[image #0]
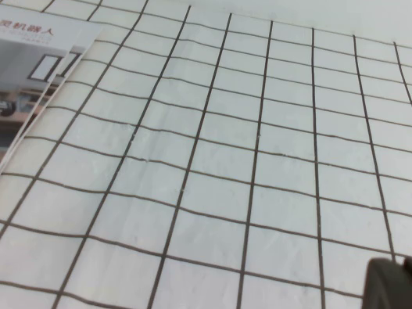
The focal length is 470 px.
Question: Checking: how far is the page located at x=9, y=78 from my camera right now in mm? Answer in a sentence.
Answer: The depth at the page located at x=9, y=78 is 388 mm.

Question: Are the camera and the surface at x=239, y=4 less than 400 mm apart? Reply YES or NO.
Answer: NO

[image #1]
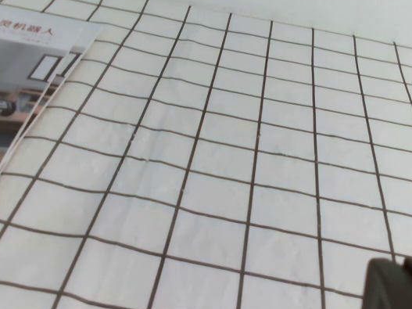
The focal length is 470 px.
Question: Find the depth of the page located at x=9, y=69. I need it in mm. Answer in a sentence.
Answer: The distance between the lens and the page located at x=9, y=69 is 396 mm.

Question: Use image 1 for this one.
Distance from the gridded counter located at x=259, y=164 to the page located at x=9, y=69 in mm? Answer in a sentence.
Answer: A straight line from the page located at x=9, y=69 to the gridded counter located at x=259, y=164 would be 219 mm long.

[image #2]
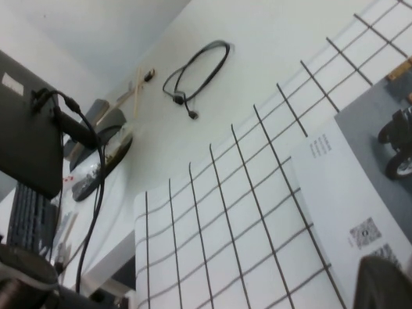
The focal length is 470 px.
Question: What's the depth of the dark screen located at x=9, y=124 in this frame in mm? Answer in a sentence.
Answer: The dark screen located at x=9, y=124 sits 696 mm from the camera.

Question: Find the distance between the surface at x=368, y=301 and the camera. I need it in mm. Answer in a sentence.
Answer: Along the camera's viewing axis, the surface at x=368, y=301 is 102 mm out.

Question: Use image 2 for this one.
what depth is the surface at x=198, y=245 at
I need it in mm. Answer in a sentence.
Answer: The surface at x=198, y=245 is at a depth of 519 mm.

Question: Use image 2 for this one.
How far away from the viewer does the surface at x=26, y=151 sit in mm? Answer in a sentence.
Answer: The depth at the surface at x=26, y=151 is 676 mm.

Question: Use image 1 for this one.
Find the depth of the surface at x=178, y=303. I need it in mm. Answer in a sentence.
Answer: From where the picture was taken, the surface at x=178, y=303 is about 265 mm away.

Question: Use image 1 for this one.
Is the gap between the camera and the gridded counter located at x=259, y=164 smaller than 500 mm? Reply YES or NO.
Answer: YES

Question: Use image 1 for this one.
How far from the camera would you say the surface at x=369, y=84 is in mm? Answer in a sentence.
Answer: The photo places the surface at x=369, y=84 at a depth of 484 mm.

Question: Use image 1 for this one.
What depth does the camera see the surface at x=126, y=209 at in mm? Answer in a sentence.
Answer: The camera is separated from the surface at x=126, y=209 by 310 mm.

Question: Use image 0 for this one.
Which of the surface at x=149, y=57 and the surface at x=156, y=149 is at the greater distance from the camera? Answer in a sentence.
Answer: Between the surface at x=149, y=57 and the surface at x=156, y=149, the more distant from the lens is the surface at x=149, y=57.

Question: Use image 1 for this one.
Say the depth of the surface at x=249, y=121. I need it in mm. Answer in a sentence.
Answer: From where the picture was taken, the surface at x=249, y=121 is about 406 mm away.

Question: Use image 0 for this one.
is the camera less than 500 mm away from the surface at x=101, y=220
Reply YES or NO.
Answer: YES

